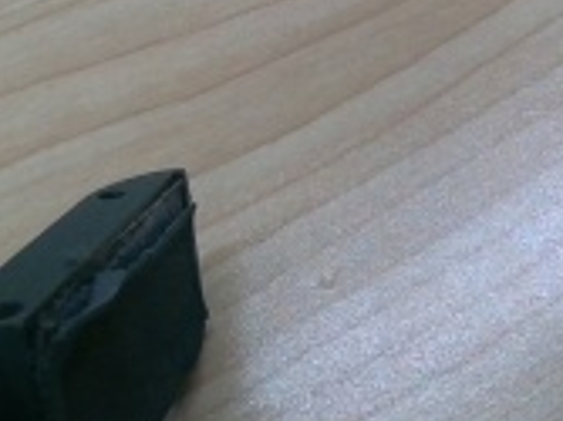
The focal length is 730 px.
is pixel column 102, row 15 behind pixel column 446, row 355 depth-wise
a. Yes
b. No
a.

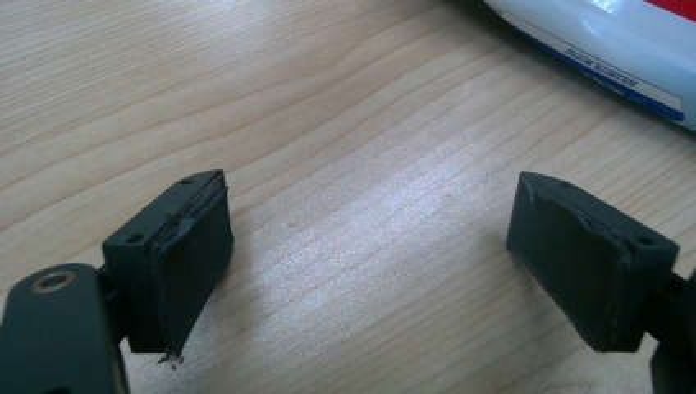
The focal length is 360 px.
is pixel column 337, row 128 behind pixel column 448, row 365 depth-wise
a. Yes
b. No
a.

